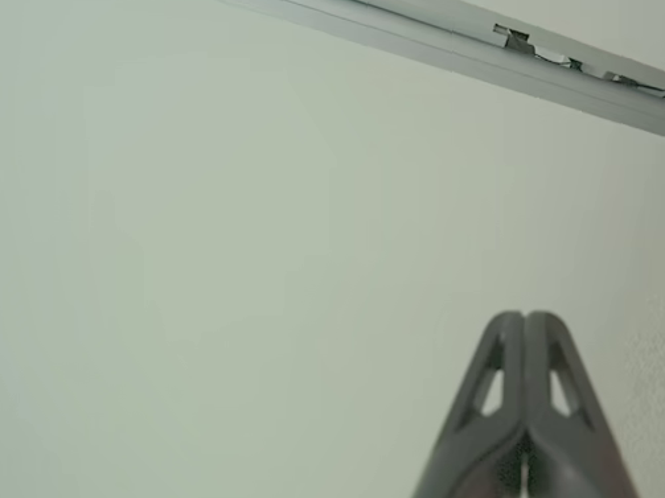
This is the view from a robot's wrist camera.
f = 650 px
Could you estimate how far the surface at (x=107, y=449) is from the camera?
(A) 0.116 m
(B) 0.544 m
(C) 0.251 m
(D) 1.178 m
(D) 1.178 m
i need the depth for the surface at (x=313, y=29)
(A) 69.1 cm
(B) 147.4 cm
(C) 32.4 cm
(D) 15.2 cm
(A) 69.1 cm
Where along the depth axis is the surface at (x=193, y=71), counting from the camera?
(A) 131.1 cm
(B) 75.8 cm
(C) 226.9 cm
(B) 75.8 cm
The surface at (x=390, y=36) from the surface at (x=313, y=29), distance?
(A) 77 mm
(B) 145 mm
(A) 77 mm
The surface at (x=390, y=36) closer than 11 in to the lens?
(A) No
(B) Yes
(A) No
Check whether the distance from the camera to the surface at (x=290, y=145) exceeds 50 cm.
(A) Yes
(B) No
(A) Yes
